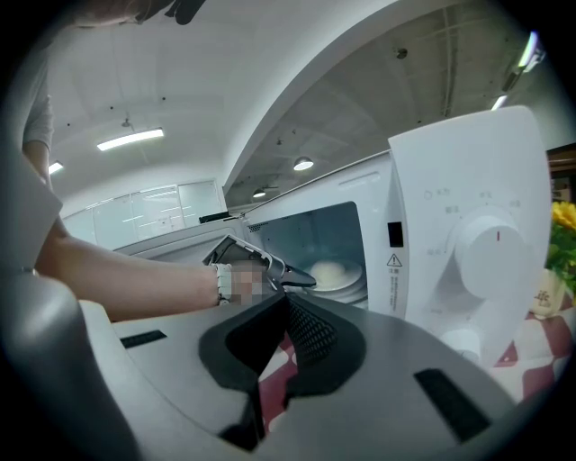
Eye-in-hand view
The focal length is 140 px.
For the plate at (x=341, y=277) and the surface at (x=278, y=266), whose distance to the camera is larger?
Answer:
Between the surface at (x=278, y=266) and the plate at (x=341, y=277), the one that lies farther from the camera is the plate at (x=341, y=277).
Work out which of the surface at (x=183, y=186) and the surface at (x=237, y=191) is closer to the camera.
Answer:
From the camera's viewpoint, the closer of the surface at (x=183, y=186) and the surface at (x=237, y=191) is the surface at (x=183, y=186).
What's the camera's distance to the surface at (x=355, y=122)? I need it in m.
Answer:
From the look of it, the surface at (x=355, y=122) is 2.82 m from the camera.
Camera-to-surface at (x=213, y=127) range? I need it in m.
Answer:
The estimated depth of the surface at (x=213, y=127) from the camera is 2.48 m.
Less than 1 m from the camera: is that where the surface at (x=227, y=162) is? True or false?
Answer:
False.
